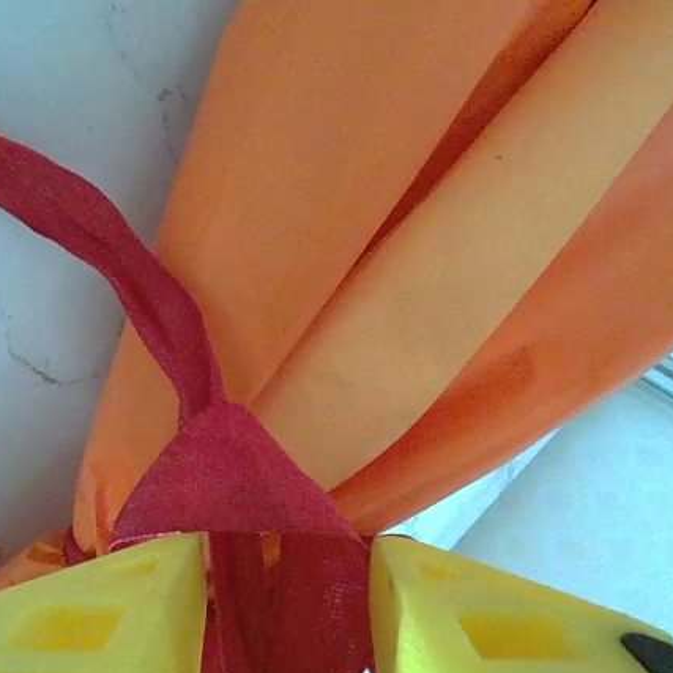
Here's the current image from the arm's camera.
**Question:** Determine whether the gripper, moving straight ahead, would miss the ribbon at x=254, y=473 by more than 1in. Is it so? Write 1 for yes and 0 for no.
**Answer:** 0

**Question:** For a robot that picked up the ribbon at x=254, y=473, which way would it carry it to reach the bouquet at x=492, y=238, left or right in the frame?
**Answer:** right

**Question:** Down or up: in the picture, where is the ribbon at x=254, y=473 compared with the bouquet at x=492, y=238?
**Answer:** down

